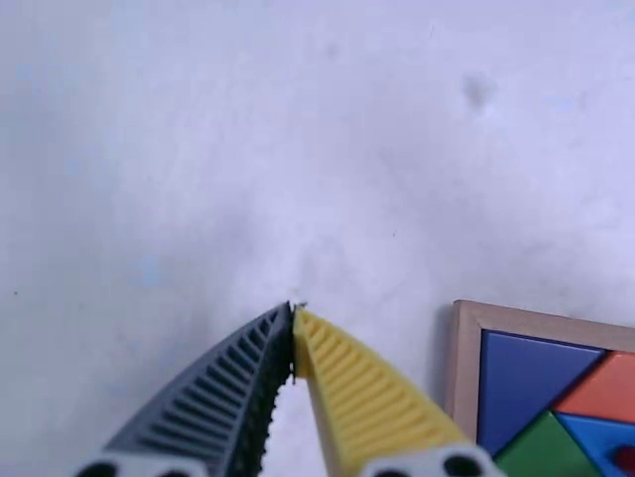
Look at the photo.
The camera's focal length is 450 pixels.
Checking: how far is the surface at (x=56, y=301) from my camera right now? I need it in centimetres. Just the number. 15
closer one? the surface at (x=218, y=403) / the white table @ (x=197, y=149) surface at (x=218, y=403)
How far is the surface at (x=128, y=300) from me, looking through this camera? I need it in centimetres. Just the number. 16
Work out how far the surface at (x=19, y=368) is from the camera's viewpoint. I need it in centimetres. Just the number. 15
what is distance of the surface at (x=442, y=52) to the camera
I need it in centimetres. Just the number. 19
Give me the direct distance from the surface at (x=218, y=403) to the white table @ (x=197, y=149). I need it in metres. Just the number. 0.10
